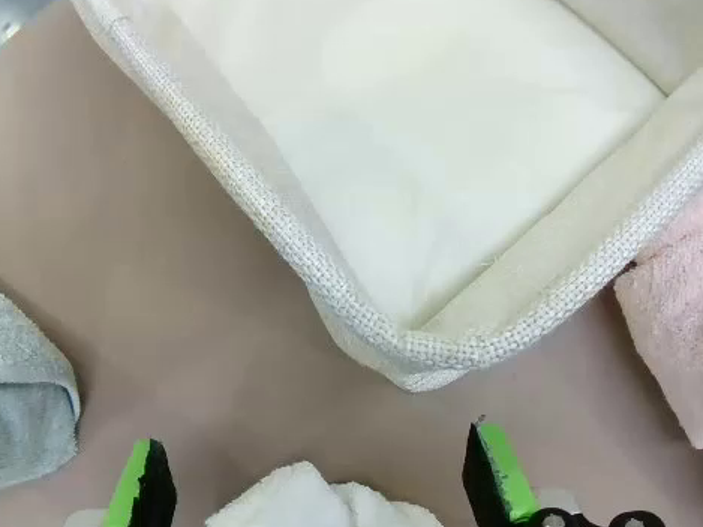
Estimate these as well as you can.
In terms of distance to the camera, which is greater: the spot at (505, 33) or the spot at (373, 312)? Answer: spot at (505, 33)
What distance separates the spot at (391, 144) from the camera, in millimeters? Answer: 254
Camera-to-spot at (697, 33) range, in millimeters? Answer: 202
